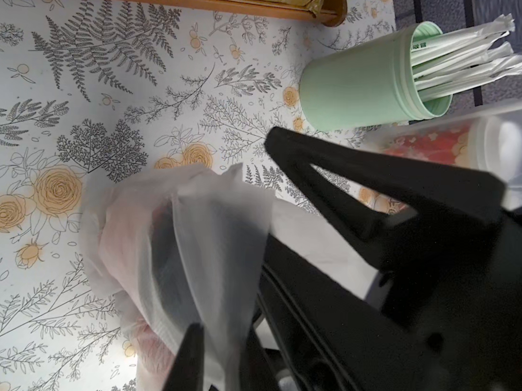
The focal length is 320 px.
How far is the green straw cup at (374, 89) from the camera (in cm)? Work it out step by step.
Real size ≈ 9.6 cm
Edge pixels: (367, 42), (380, 124)
Apparent size = √((380 - 367)² + (124 - 42)²) = 83 px
Distance from the camera = focal length · real size / apparent size = 320 · 9.6 / 83 = 37.0 cm
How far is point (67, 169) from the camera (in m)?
0.294
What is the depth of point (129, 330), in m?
0.318
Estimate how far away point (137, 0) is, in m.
0.323
